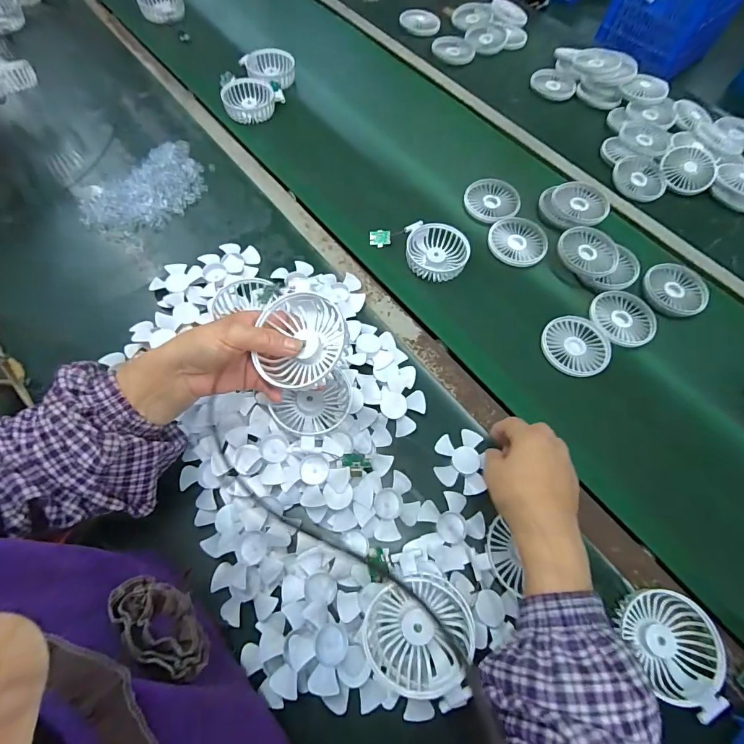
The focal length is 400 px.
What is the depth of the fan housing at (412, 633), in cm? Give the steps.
Endpoints: (417, 573), (417, 699)
Real size ~ 11.1 cm
Size in pixels = 699 - 573 = 126 px
Distance = focal length * real size / size in pixels = 400 * 11.1 / 126 = 35.2 cm
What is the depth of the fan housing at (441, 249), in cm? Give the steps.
Endpoints: (405, 252), (471, 252)
Real size ~ 9.5 cm
Size in pixels = 471 - 405 = 66 px
Distance = focal length * real size / size in pixels = 400 * 9.5 / 66 = 57.6 cm
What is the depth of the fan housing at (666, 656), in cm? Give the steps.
Endpoints: (641, 589), (716, 718)
Real size ~ 13.8 cm
Size in pixels = sqrt((716 - 641)**2 + (718 - 589)**2) = 149 px
Distance = focal length * real size / size in pixels = 400 * 13.8 / 149 = 37.0 cm
